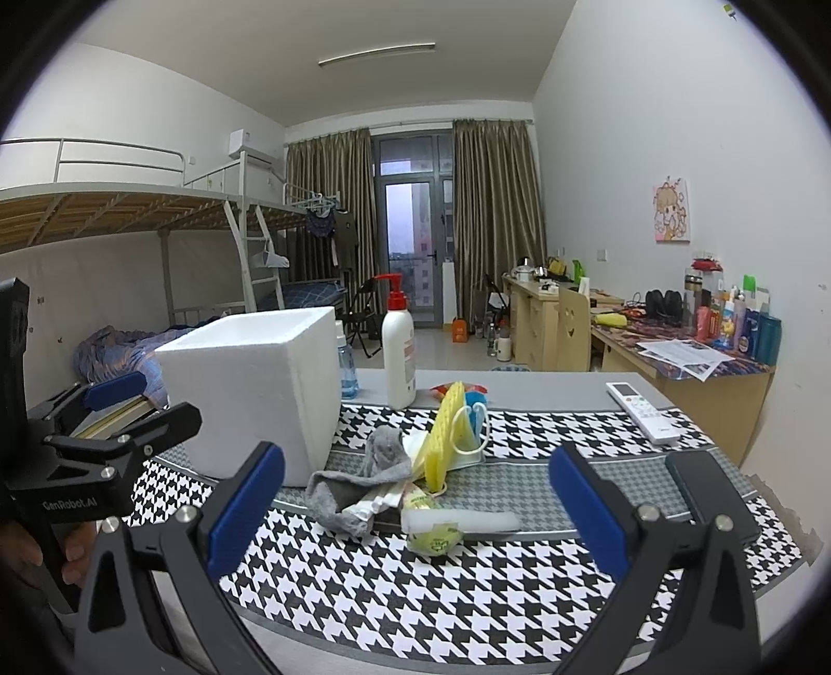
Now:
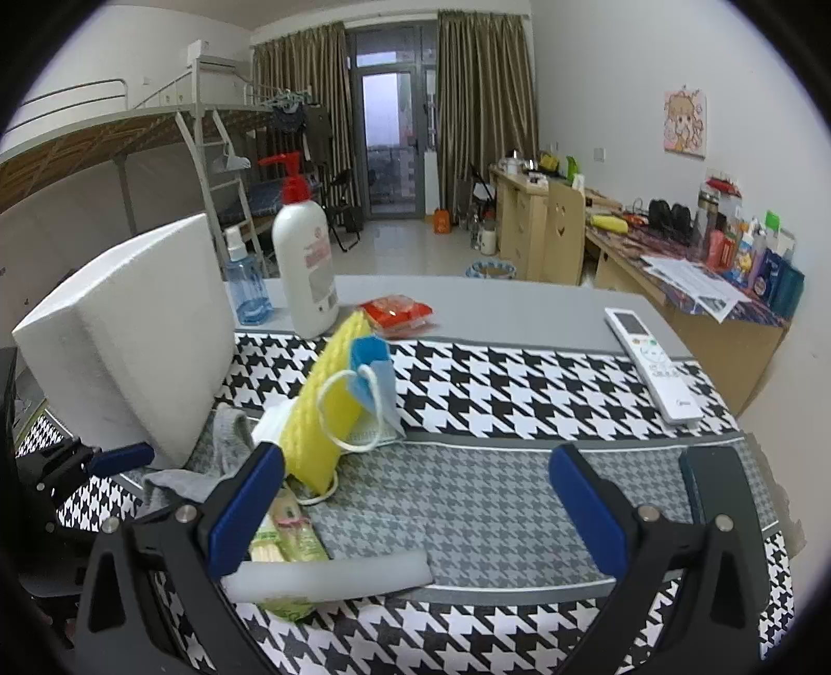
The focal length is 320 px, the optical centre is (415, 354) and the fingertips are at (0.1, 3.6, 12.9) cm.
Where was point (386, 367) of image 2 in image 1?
[483, 408]
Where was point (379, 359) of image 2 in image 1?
[482, 402]
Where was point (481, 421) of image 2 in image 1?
[530, 451]
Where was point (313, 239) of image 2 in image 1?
[409, 337]
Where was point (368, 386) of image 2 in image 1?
[475, 418]
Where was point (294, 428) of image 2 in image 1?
[436, 439]
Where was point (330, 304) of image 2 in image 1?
[413, 385]
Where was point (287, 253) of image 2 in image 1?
[392, 345]
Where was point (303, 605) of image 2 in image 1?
[453, 532]
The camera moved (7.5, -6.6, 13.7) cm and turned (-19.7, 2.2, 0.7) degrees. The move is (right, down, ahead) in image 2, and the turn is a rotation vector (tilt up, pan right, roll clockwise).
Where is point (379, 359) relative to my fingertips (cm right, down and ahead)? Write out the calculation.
Match in image 1: (482, 402)
Lens distortion: small
With the camera's turn undone = (482, 402) rotated by (19.7, -2.2, -0.7) degrees = (470, 290)
Disparity in x = 470 − 379 = 91 px
Pixels from centre = 470 − 415 = 55 px
Depth = (focal length × move right − pixels from centre × move ahead) / disparity = (320 × 7.5 − 55 × 13.7) / 91 = (2400 − 753.5) / 91 = 1646.5 / 91 = 18.1 cm
Right of the camera = (x − centre x) × depth / focal length = (379 − 415) × 18.1 / 320 = -2.0 cm
Down from the camera = (y − centre y) × depth / focal length = (359 − 354) × 18.1 / 320 = 0.3 cm
Offset = (right, down, depth) − fingertips = (-2.0, 0.3, 18.1) − (0.1, 3.6, 12.9) = (-2.1, -3.3, 5.2) cm
Between the fingers? no
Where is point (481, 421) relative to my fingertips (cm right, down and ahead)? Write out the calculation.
Match in image 1: (530, 451)
Lens distortion: too large to triangulate
Depth ≈ 24.9 cm
Right of the camera ≈ 5.3 cm
Down from the camera ≈ 5.4 cm
Offset = (right, down, depth) − fingertips = (5.3, 5.4, 24.9) − (0.1, 3.6, 12.9) = (5.2, 1.8, 12.0) cm
Between the fingers? no
